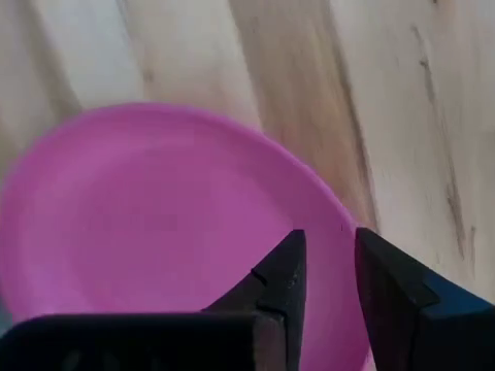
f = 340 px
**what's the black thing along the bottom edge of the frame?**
It looks like part of the gripper, with its dark fingers reaching up into view.

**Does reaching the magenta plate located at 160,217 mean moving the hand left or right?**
Left, judging by the image.

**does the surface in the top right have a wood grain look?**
Yes, it has wood grain.

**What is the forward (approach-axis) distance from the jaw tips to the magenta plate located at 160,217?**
Estimated 5.9 cm.

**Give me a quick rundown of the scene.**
A smooth pink plate or shallow dish sits on a light wood-grain surface with brown streaks. Black gripper parts come in from the bottom and cover some of the dish. The image is a bit blurry, and nothing can be seen resting on the visible part of the dish.

